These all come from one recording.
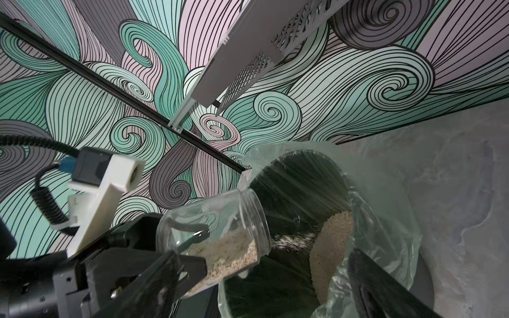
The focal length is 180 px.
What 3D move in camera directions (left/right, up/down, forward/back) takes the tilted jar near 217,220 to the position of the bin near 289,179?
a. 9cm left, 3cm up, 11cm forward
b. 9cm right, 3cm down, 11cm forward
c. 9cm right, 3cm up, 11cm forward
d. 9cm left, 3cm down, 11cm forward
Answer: c.
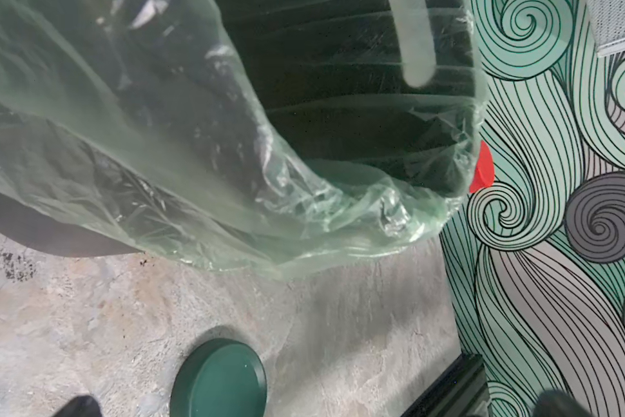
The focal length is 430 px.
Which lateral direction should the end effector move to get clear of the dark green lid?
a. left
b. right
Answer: b.
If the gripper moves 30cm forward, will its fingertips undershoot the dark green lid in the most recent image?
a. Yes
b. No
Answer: b.
